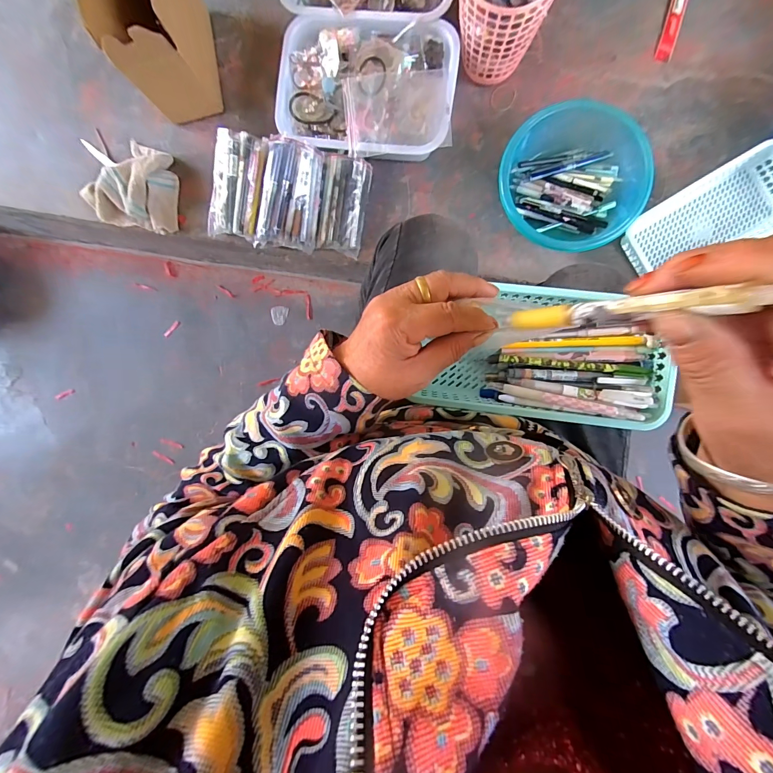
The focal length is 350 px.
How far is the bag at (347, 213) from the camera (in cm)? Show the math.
Edges: (349, 156), (338, 252)
Real size ~ 17.2 cm
Size in pixels = sqrt((349 - 338)**2 + (252 - 156)**2) = 97 px
Depth = focal length * real size / size in pixels = 350 * 17.2 / 97 = 62.1 cm
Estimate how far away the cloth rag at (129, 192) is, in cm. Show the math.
Edges: (79, 191), (179, 191)
Real size ~ 18.8 cm
Size in pixels = 179 - 79 = 100 px
Depth = focal length * real size / size in pixels = 350 * 18.8 / 100 = 65.8 cm
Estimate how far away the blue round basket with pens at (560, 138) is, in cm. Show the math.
Edges: (497, 175), (654, 175)
Real size ~ 25.7 cm
Size in pixels = 654 - 497 = 157 px
Depth = focal length * real size / size in pixels = 350 * 25.7 / 157 = 57.3 cm
